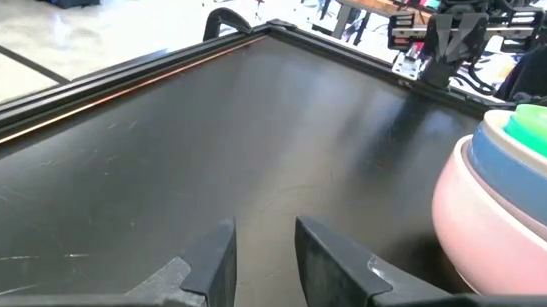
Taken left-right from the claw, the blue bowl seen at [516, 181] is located 16.5 centimetres to the right.
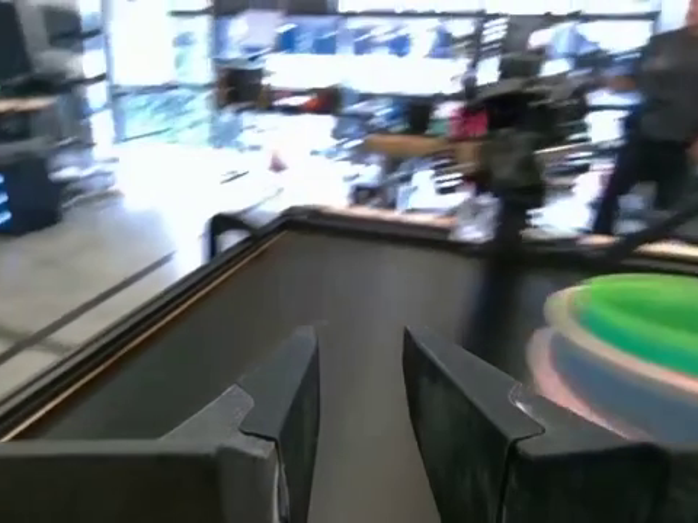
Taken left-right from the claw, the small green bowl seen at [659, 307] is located 21.4 centimetres to the right.
